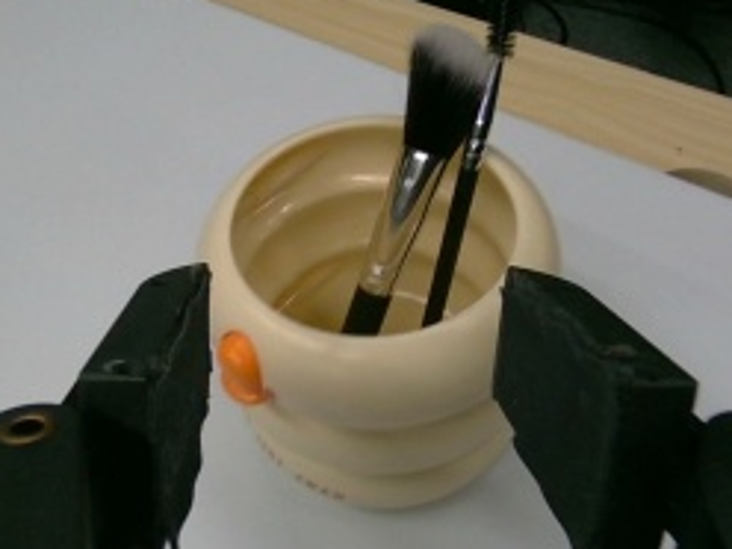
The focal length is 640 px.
Camera-to-cream ribbed ceramic-looking pot at column 376, row 355 range? -> roughly 154 millimetres
Can you tell me which is farther away, the surface at column 33, row 453 or the surface at column 154, row 178? -> the surface at column 154, row 178
Determine whether the surface at column 385, row 222 is positioned farther from the camera than the surface at column 320, row 243. -> no
The cream ribbed ceramic-looking pot at column 376, row 355 from the surface at column 33, row 453, distance? -> roughly 100 millimetres
